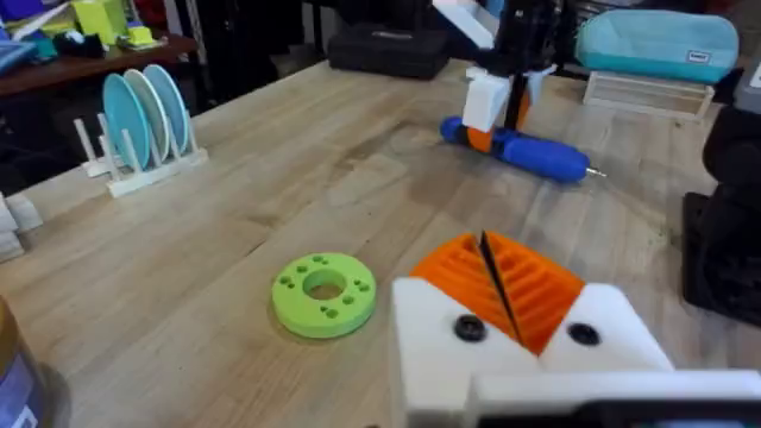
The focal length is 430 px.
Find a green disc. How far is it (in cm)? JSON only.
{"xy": [324, 287], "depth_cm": 39.2}
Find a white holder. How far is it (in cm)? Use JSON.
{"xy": [131, 178], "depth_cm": 51.9}
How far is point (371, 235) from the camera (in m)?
0.461
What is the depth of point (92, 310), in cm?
37.3
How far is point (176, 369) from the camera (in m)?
0.327
